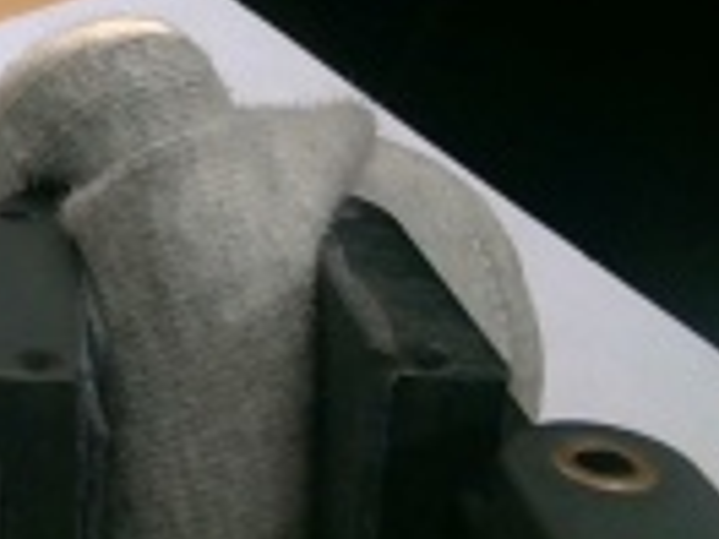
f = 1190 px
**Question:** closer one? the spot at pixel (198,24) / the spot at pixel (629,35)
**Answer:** the spot at pixel (198,24)

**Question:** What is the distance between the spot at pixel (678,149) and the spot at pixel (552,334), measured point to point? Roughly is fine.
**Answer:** 49 centimeters

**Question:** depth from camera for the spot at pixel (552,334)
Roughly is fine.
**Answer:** 52 centimeters

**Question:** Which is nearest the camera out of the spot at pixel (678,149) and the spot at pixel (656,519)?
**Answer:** the spot at pixel (656,519)

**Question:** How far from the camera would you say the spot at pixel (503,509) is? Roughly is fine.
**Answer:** 8 centimeters

